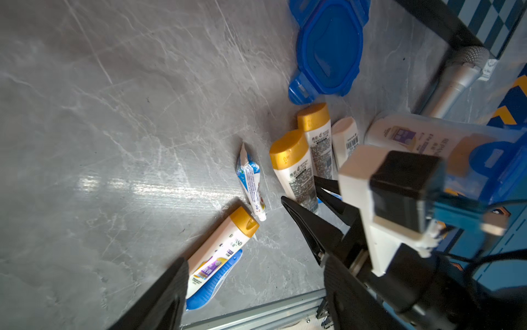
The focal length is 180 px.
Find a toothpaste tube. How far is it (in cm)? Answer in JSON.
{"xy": [247, 168], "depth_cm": 19.8}
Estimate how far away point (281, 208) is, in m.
0.273
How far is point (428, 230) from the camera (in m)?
0.101
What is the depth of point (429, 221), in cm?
9.9
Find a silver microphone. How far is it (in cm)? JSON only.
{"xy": [464, 69], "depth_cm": 28.6}
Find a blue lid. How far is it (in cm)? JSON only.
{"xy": [332, 21], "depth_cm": 18.9}
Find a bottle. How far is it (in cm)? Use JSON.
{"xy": [289, 154], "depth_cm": 17.1}
